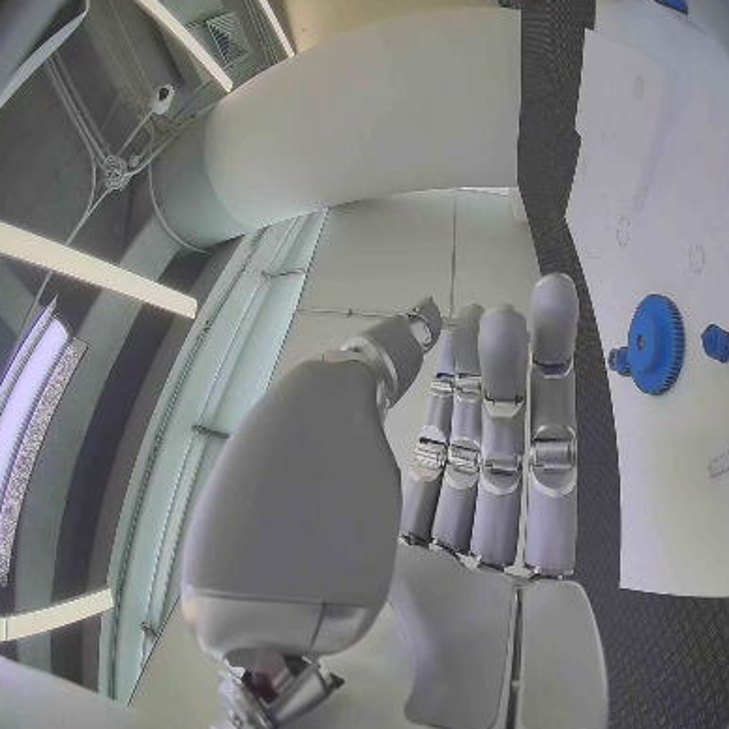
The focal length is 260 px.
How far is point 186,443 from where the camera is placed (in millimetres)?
1547

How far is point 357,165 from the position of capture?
3.625 feet

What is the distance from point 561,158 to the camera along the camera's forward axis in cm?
26.9

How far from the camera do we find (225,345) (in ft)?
5.989

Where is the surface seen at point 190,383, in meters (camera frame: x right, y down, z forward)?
(-1.228, 0.078, 1.573)

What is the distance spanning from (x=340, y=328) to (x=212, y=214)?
45.19 inches

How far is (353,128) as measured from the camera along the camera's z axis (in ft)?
3.148

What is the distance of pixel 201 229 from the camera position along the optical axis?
1.621 metres

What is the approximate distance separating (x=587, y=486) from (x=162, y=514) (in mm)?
2062

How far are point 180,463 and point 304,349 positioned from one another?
3.782 ft

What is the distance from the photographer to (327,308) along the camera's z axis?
1472 mm

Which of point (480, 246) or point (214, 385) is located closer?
point (480, 246)

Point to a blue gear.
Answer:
[647, 343]

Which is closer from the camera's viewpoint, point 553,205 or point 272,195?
point 553,205

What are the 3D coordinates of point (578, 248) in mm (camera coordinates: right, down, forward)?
(277, -132, 256)

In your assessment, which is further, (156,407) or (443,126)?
(156,407)

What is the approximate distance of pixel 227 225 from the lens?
1580 millimetres

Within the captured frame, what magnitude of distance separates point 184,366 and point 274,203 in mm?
1025
